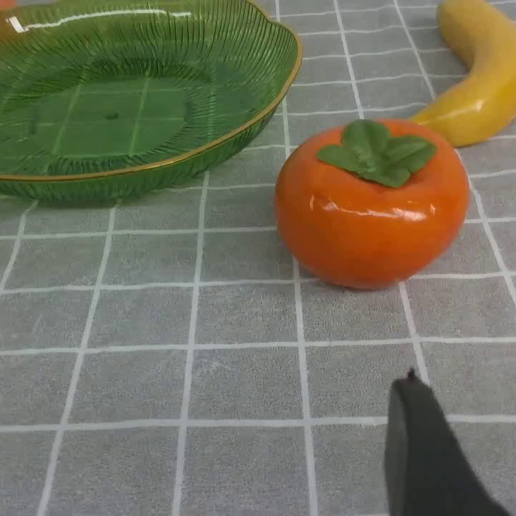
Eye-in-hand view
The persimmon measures 0.08 metres across.
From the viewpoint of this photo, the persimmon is 0.25 metres away.
